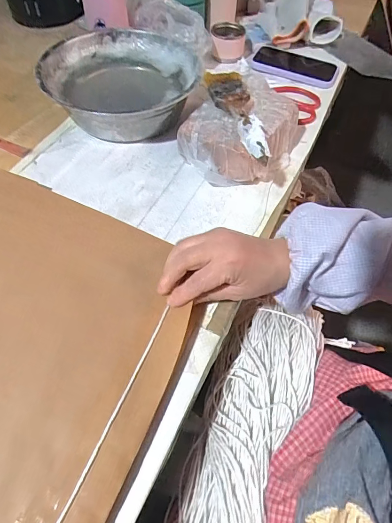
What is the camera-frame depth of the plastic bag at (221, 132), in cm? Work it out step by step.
Opposite edges: (177, 131), (304, 131)
Physical size parallel to the image plane ~ 17.3 cm
Apparent size = 304 - 177 = 127 px
Focal length ~ 340 px
Depth = focal length * physical size / apparent size = 340 * 17.3 / 127 = 46.3 cm
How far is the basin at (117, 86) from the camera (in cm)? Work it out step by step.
Opposite edges: (35, 73), (201, 73)
Physical size parallel to the image plane ~ 25.3 cm
Apparent size = 201 - 35 = 166 px
Depth = focal length * physical size / apparent size = 340 * 25.3 / 166 = 51.8 cm
